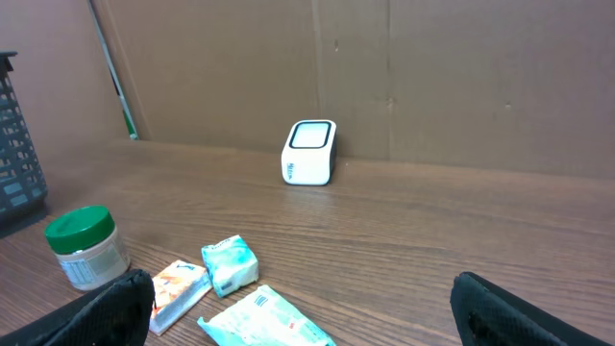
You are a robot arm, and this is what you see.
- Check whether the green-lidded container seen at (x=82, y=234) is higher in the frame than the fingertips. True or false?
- True.
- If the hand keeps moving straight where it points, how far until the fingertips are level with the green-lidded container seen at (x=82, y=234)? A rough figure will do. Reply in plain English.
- Looking down the gripper's axis, the fingertips are behind the green-lidded container seen at (x=82, y=234) by 21 centimetres.
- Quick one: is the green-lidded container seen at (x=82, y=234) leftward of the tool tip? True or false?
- True.
